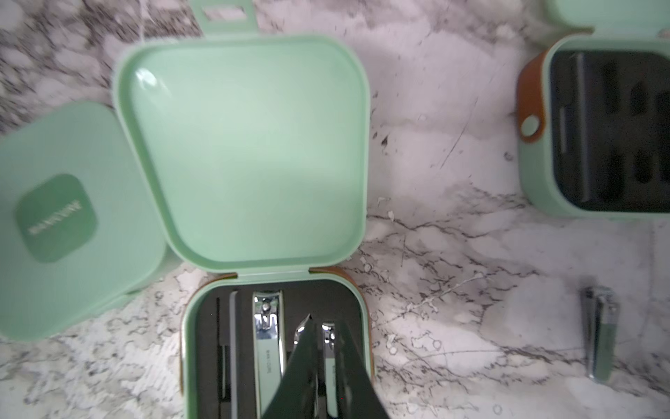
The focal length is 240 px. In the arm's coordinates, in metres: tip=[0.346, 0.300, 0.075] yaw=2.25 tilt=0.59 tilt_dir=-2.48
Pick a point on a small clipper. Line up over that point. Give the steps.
Small clipper: pixel (598, 299)
Going straight down, the gripper lands at: (327, 303)
Gap right in the picture ~ 0.175 m
Gap up in the picture ~ 0.003 m
Picture right, in the arm's axes = (cos(yaw), sin(yaw)) = (cos(2.25), sin(2.25)) = (-0.628, 0.778)
Picture up, in the arm's axes = (-sin(yaw), cos(yaw)) = (-0.778, -0.628)
Move = gap right * picture right + gap up * picture up = 0.175 * (-0.628, 0.778) + 0.003 * (-0.778, -0.628) = (-0.112, 0.134) m
New position = tip + move = (0.346, 0.300) + (-0.112, 0.134) = (0.234, 0.434) m
Distance to move = sqrt((-0.112)**2 + 0.134**2) = 0.175 m
Lined up before the move (within 0.02 m)? 0.175 >= 0.02, so no
